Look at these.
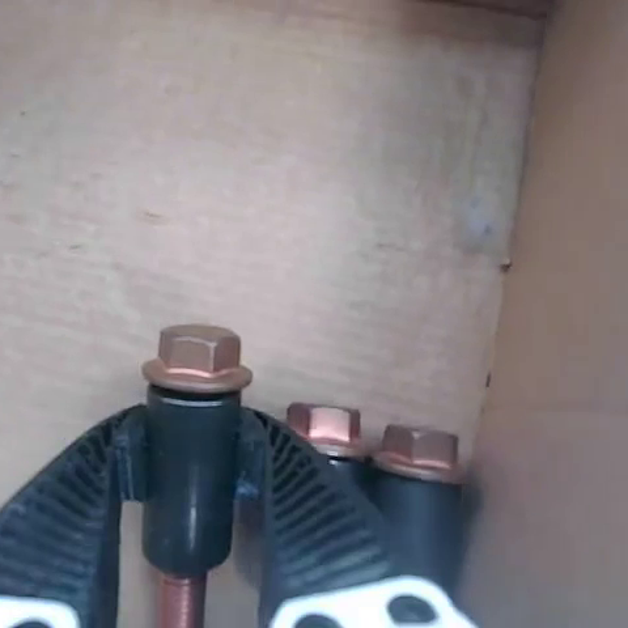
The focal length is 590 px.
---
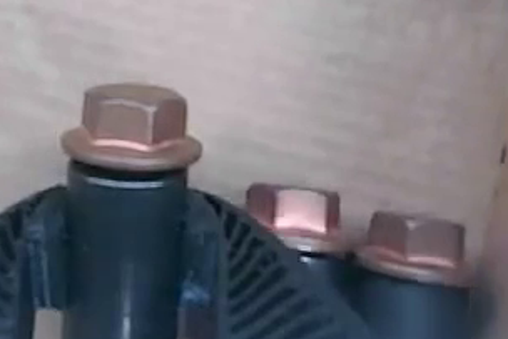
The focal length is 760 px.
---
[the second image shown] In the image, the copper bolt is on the left.
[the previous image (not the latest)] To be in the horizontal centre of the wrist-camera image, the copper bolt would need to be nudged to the right.
